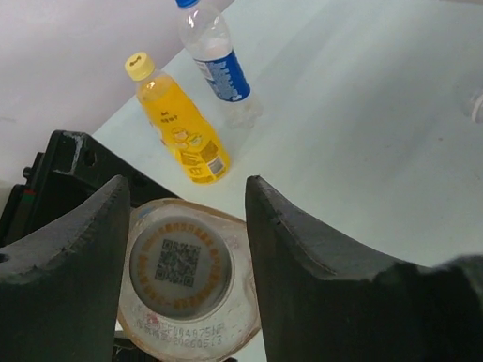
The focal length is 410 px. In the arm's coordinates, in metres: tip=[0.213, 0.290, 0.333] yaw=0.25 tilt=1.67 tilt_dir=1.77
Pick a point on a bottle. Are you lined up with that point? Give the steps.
Bottle: pixel (203, 23)
Spot straight below the gripper: below the image
Offset right in the image ≈ -0.039 m
Offset up in the image ≈ 0.359 m
Image right, in the arm's axes = (cos(yaw), sin(yaw)) = (cos(0.25), sin(0.25)) = (0.969, 0.247)
Image up, in the arm's axes = (-sin(yaw), cos(yaw)) = (-0.247, 0.969)
Move = offset right · image right + offset up · image up = -0.039 · (0.969, 0.247) + 0.359 · (-0.247, 0.969) = (-0.126, 0.338) m
New position = tip + move = (0.213, 0.290) + (-0.126, 0.338) = (0.087, 0.628) m
Distance to move = √((-0.126)² + 0.338²) = 0.361 m
Lined up (within 0.02 m)? 0.361 ≥ 0.02, so no
